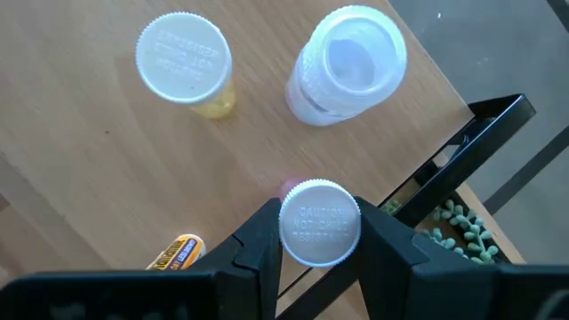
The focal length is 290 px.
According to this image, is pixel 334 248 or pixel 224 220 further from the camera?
pixel 224 220

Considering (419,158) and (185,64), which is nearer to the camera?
(185,64)

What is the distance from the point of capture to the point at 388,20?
0.085 meters

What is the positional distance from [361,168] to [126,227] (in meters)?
0.121

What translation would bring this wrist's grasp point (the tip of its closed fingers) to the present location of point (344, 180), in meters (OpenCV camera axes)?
(0.018, -0.009, 0.042)

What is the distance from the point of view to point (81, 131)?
13.5 cm

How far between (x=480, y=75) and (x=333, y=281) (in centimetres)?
141.6

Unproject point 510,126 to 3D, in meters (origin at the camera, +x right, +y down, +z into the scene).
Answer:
(0.097, -0.015, 0.125)

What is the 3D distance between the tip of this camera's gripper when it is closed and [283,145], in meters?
0.049

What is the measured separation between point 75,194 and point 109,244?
1.13 inches

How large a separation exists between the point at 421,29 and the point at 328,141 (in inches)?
49.67

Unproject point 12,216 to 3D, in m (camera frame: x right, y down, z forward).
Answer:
(-0.261, 0.052, 0.267)

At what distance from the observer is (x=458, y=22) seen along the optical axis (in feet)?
3.918

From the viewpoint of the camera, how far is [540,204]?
1266mm

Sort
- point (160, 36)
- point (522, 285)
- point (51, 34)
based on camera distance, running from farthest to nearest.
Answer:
point (51, 34) → point (160, 36) → point (522, 285)

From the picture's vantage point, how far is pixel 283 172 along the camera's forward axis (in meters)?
0.147

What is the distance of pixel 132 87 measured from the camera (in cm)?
13.7

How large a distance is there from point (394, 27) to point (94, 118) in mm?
135

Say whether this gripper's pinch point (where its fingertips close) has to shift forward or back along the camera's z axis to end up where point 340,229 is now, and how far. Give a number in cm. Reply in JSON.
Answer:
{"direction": "back", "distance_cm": 2.1}

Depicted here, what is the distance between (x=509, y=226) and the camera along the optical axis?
1251 millimetres

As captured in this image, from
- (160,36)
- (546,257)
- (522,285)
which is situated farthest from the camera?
(546,257)

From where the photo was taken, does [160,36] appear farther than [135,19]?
No

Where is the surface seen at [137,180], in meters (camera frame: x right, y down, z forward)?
(-0.074, 0.010, 0.138)

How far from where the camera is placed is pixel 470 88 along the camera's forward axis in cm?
121.0

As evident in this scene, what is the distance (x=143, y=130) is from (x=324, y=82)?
0.312 feet

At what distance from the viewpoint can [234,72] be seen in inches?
5.63

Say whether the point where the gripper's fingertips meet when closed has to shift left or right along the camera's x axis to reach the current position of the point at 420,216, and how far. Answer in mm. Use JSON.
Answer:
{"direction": "right", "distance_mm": 45}
